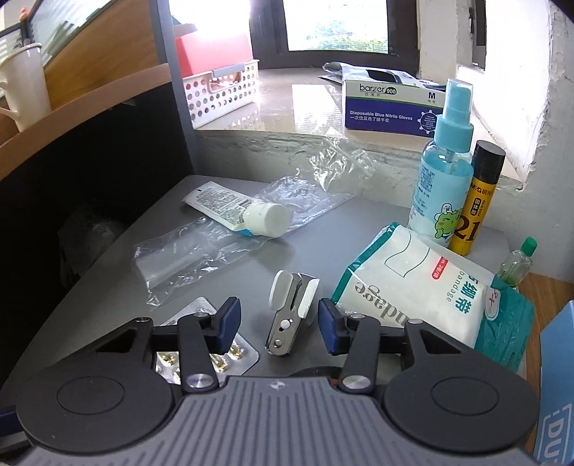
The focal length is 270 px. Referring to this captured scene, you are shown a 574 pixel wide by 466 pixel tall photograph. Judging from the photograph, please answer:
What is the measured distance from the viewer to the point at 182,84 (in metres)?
0.278

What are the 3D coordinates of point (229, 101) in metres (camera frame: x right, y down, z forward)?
(-0.088, -0.231, 0.396)

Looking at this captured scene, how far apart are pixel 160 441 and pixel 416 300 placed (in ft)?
0.465

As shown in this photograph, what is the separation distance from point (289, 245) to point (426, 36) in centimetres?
101.1

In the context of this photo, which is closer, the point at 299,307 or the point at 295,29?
the point at 299,307

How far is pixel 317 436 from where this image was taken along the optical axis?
0.128ft

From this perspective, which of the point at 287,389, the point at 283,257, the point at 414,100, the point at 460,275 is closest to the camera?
the point at 287,389

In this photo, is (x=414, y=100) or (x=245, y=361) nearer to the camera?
(x=245, y=361)

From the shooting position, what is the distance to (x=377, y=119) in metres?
0.278

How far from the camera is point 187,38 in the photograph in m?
0.277

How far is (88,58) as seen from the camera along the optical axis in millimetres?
277

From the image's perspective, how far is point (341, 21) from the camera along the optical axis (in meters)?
0.819

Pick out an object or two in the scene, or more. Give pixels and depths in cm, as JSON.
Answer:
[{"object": "bandage pack", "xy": [420, 290], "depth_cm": 14.0}, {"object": "white-and-metal staple remover", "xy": [289, 315], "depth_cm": 15.9}, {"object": "glove box", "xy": [391, 104], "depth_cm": 26.2}, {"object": "white tube", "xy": [237, 212], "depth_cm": 24.7}]

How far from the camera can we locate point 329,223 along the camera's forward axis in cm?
24.5

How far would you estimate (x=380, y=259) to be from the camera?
0.522 ft

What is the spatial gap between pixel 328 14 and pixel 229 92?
0.877m

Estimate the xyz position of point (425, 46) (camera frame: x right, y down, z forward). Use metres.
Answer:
(0.531, -0.719, 0.684)

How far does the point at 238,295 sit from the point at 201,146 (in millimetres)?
260
